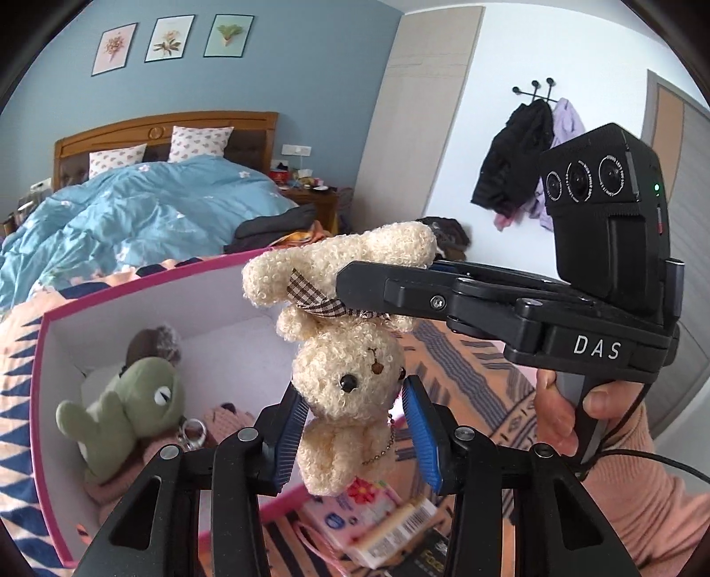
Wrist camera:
Who is nearer to the camera, the pink box at column 133, row 284 or point column 499, row 426? Use a full sentence. Answer: The nearer to the camera, of the pink box at column 133, row 284 and point column 499, row 426, is the pink box at column 133, row 284.
Which is the far one, the green plush toy at column 128, row 399 or the cream plush bear at column 346, row 377? Use a full sentence. Answer: Comparing how far the green plush toy at column 128, row 399 and the cream plush bear at column 346, row 377 are from the camera, the farther is the green plush toy.
Is the pink plush at column 226, row 417 located more distant from the camera compared to point column 154, row 240? Yes or no? Answer: no
Nearer to camera: point column 388, row 109, or point column 268, row 333? Use a full sentence. Answer: From the camera's viewpoint, the closer of point column 388, row 109 and point column 268, row 333 is point column 268, row 333.
Which sits further from the lens, point column 492, row 116 or the flowered packet at column 372, row 519? Use a full sentence. Answer: For the flowered packet at column 372, row 519 versus point column 492, row 116, the deeper object is point column 492, row 116.
